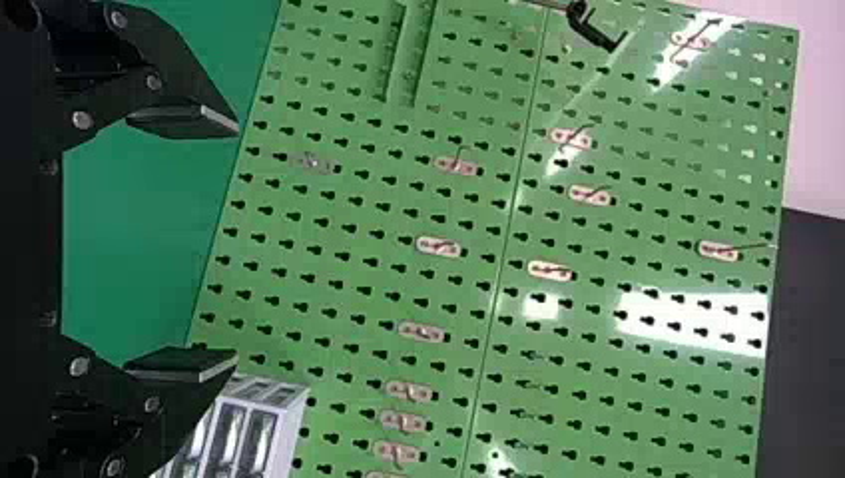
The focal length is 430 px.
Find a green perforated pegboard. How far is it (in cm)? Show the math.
Pixel: (590, 365)
Opposite edges: (218, 238), (776, 238)
Size in pixels = 776 - 218 = 558 px
Physical size ~ 100.5 cm
Depth = focal length * physical size / size in pixels = 430 * 100.5 / 558 = 77.4 cm
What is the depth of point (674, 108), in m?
0.81
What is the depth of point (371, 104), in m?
0.79
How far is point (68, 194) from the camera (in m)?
0.42
